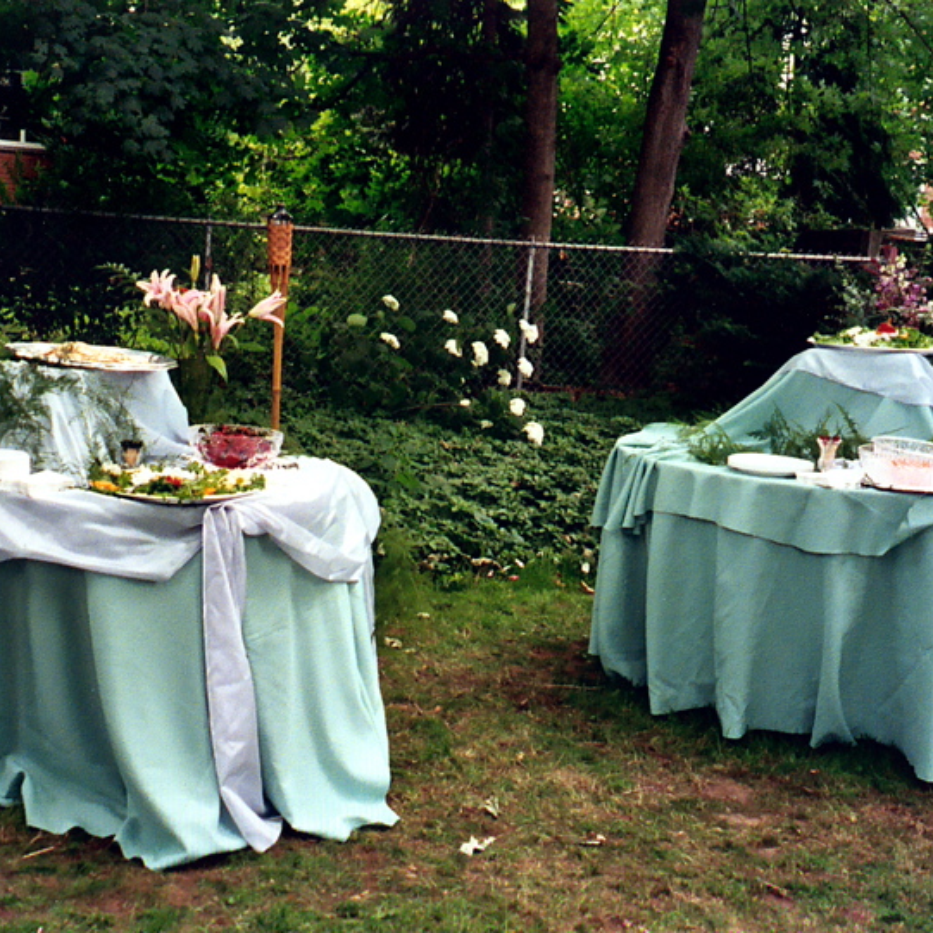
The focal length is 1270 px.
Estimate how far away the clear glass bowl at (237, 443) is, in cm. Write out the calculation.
Edge pixels: (196, 441), (283, 441)
Actual span ~ 26.2 cm
Span in pixels = 283 - 196 = 87 px
Distance = focal length * actual span / span in pixels = 1270 * 26.2 / 87 = 382.5 cm
